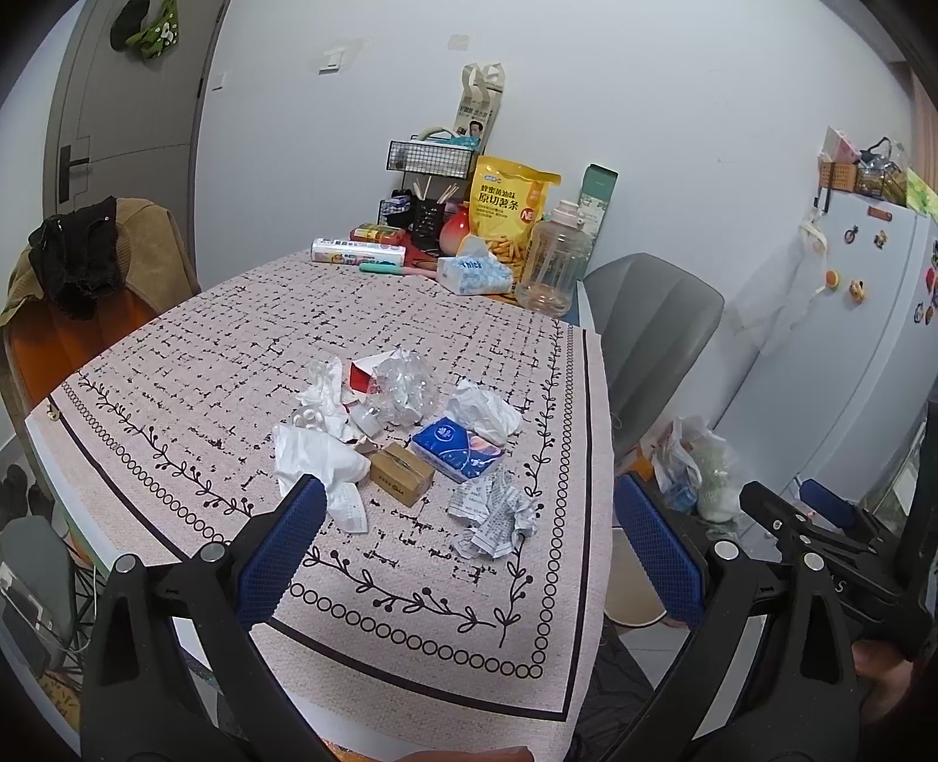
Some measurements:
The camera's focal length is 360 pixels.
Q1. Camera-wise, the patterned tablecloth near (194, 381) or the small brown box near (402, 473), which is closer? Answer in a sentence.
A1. Comparing the patterned tablecloth near (194, 381) and the small brown box near (402, 473), the smaller distance from the camera belongs to the small brown box.

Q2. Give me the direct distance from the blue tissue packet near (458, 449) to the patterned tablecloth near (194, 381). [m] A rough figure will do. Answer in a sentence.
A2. In the real scene, the blue tissue packet near (458, 449) and the patterned tablecloth near (194, 381) are separated by 0.31 m, point to point.

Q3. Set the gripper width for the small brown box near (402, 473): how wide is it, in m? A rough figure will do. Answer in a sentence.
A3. The span of the small brown box near (402, 473) from edge to edge is 0.05 m.

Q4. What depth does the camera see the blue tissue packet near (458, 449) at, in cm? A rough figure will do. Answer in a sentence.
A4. The camera is separated from the blue tissue packet near (458, 449) by 32 cm.

